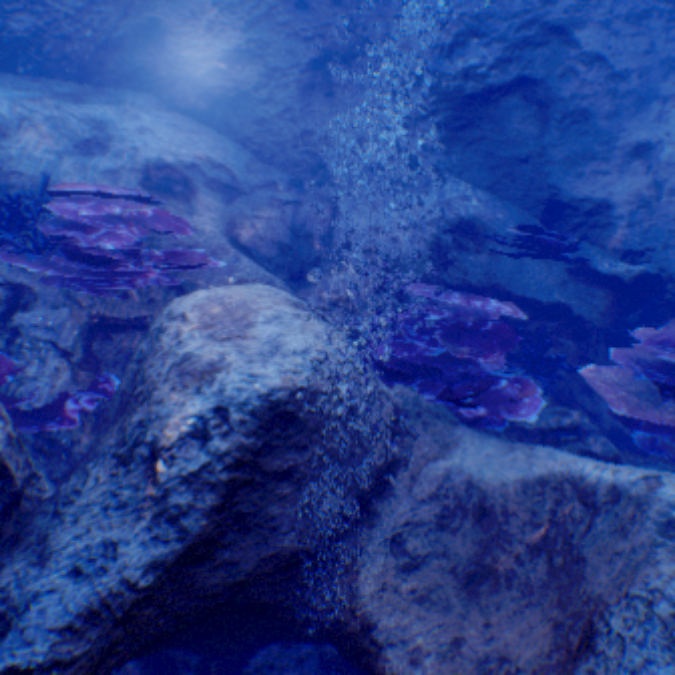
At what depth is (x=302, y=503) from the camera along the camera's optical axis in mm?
3591

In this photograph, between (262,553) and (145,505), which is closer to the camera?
(145,505)

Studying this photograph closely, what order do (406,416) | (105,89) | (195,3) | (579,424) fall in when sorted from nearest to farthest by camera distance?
(406,416) → (579,424) → (195,3) → (105,89)

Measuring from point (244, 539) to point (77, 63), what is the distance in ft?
18.4

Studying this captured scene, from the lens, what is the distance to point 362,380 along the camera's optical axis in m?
4.09

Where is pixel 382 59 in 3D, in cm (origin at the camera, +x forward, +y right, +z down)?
(646, 48, -296)

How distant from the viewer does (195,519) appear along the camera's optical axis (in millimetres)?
3111

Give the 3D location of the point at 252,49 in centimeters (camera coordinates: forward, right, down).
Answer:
(664, -91, -312)

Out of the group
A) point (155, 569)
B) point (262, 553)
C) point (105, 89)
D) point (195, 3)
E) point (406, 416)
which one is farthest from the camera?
point (105, 89)

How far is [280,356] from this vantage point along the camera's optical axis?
3.68 metres

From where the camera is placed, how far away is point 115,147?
21.1 ft

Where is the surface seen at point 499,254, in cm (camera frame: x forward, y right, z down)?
(650, 168, -88)

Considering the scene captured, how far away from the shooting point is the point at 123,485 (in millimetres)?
3197

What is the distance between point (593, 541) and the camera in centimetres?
347

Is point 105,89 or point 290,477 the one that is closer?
point 290,477

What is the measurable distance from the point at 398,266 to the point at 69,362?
9.92 feet

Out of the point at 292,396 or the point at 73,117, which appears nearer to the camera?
the point at 292,396

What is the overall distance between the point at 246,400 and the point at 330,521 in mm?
881

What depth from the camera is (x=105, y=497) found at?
3184 millimetres

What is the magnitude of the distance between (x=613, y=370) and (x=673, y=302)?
1.29 metres

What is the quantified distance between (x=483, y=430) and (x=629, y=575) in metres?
2.11

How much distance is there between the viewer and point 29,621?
2861mm

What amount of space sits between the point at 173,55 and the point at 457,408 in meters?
4.86
